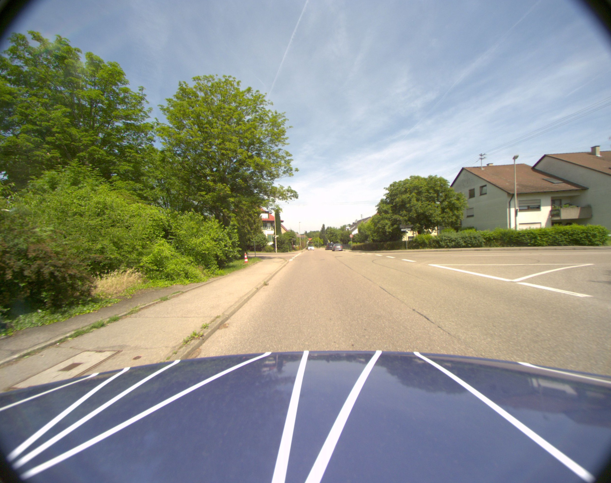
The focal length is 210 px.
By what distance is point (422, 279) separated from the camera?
836cm

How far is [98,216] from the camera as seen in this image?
756 cm

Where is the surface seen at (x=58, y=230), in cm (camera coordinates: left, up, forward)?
(777, 43, 672)

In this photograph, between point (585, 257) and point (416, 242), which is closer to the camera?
point (585, 257)

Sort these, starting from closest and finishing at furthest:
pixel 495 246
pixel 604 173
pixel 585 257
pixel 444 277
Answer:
pixel 444 277
pixel 585 257
pixel 495 246
pixel 604 173

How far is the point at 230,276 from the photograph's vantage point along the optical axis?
32.1 feet

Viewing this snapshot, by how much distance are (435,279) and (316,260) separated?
1101 cm

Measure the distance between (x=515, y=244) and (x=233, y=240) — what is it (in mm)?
24865

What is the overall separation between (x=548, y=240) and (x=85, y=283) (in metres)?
29.4

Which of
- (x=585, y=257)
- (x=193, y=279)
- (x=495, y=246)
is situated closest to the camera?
(x=193, y=279)

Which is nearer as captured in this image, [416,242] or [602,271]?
[602,271]

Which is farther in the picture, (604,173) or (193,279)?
(604,173)

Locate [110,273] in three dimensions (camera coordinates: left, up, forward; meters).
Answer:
(6.49, -0.99, 7.10)

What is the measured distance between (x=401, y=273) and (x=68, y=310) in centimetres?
1068

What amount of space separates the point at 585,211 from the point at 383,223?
21.9 m

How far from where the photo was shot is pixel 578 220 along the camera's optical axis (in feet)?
82.6

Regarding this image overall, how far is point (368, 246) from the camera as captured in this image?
1225 inches

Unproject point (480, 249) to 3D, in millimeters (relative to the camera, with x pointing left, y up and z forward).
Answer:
(-16245, -557, 20090)

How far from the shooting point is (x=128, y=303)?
535 centimetres

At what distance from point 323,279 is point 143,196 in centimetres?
1433

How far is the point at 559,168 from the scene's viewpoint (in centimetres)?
2690

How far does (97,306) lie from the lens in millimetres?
4872

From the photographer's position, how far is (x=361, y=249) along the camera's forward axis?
1325 inches
